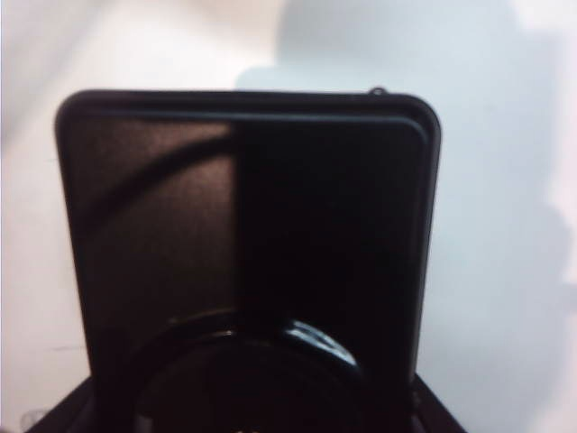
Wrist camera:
35cm: is point (82,50) farther than that from the camera? Return a boolean.
Answer: False
What's the depth to point (46,131)? Use a full sentence.
Answer: The z-distance from the camera to point (46,131) is 18.3cm.
How far off is point (253,192) from whoever took this picture? Use a full sentence.
Answer: Point (253,192) is at a depth of 7.3cm.
How far is point (205,185) from where the picture was taken? Use a full sentence.
Answer: The range from the camera to point (205,185) is 7.3cm.
